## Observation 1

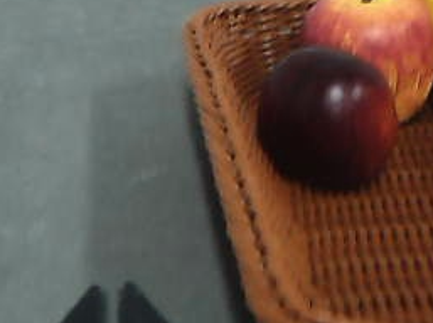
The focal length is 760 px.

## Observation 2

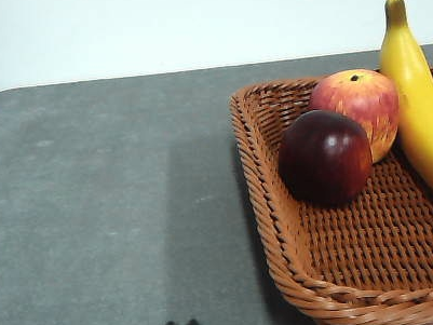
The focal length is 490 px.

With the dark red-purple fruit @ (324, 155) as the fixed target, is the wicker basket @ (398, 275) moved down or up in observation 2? Up
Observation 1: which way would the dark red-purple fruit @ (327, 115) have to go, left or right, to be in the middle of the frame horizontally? Left
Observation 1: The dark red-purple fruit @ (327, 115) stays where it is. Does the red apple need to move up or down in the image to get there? Down
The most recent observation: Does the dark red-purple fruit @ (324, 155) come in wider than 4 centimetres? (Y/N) Y
